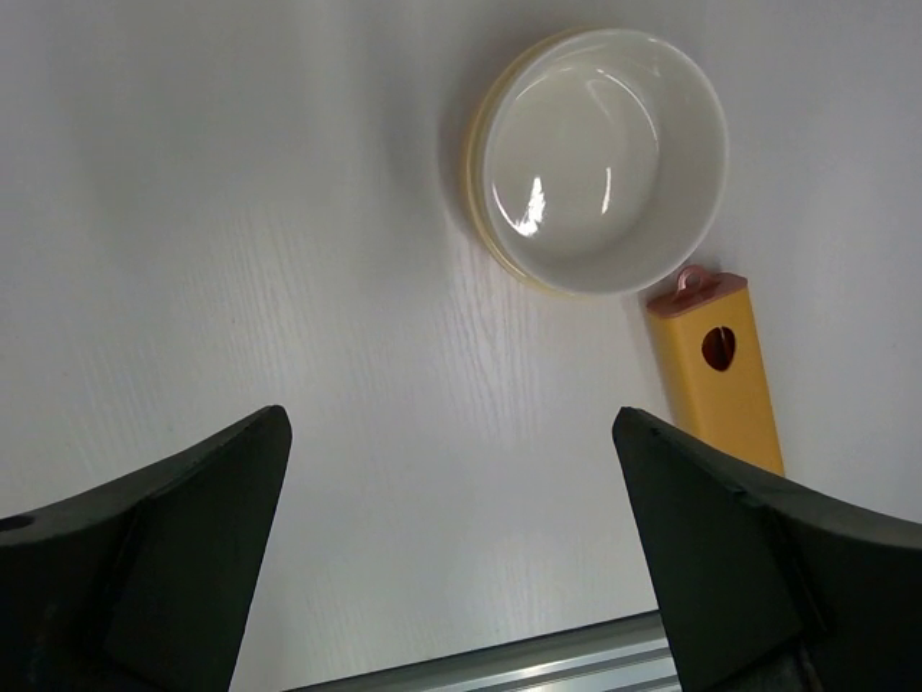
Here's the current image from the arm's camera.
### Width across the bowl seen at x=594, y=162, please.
around 11.4 centimetres

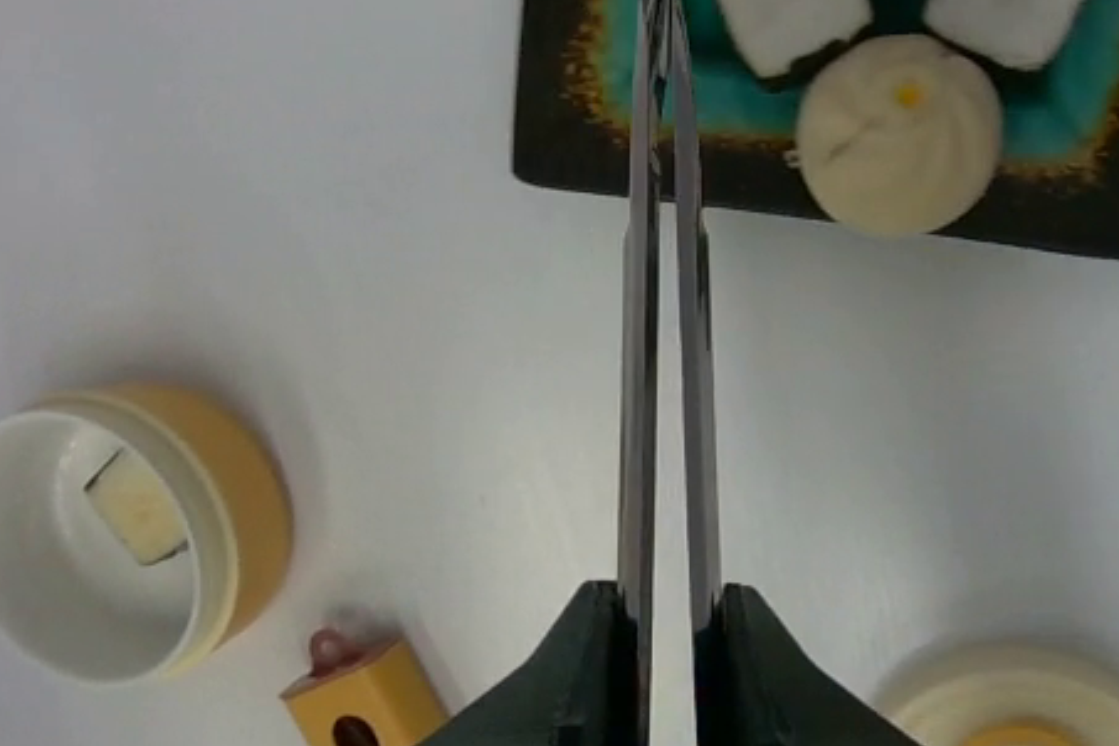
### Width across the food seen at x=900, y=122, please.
around 5.7 centimetres

